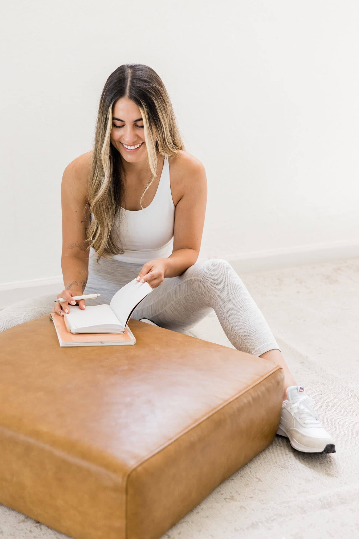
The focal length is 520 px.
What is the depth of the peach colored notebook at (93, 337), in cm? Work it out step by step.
Edge pixels: (54, 327), (136, 342)
Real span: about 21.2 cm
Span in the image = sqrt((136 - 54)^2 + (342 - 327)^2) = 83 px
Depth = focal length * real span / span in the image = 520 * 21.2 / 83 = 132.8 cm
